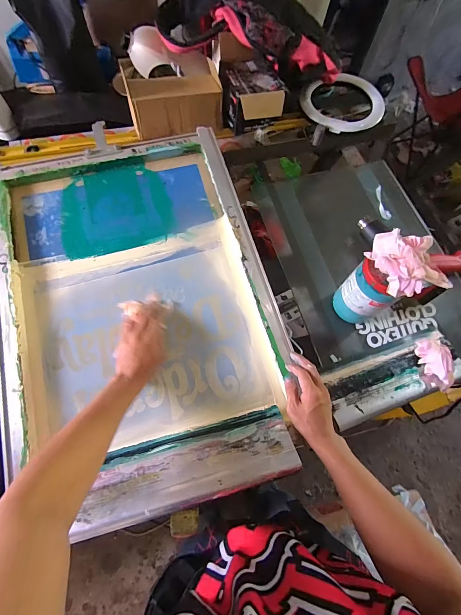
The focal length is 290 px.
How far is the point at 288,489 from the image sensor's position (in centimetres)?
132.2

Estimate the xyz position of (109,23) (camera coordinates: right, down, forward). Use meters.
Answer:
(-0.369, -0.863, 0.885)

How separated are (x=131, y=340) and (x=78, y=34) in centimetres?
84.0

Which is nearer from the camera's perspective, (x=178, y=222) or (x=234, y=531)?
(x=234, y=531)

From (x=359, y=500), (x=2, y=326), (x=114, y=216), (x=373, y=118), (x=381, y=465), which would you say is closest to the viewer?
(x=359, y=500)

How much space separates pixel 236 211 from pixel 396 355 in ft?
1.52

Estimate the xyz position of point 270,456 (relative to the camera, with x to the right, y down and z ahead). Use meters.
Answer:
(0.066, 0.242, 0.472)

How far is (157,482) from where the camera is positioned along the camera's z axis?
0.46m

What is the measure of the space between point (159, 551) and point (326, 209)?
1.85 meters

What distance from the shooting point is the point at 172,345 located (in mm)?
584

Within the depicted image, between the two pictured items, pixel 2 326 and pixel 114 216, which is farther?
pixel 114 216

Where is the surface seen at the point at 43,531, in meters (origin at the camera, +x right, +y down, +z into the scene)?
(-0.174, 0.209, 0.271)

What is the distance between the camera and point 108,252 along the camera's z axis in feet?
2.12

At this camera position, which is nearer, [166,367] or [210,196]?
[166,367]

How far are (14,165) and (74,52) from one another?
0.37 meters

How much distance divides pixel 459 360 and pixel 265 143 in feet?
2.34

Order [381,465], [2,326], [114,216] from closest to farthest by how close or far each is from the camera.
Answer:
[2,326]
[114,216]
[381,465]

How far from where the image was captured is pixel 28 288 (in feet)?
1.98

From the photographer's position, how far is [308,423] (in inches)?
18.90

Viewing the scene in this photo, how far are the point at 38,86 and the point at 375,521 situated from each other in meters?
1.42

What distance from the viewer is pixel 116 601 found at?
3.710 feet

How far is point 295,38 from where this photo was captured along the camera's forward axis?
0.71 m

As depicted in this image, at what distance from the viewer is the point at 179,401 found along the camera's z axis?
0.55 metres
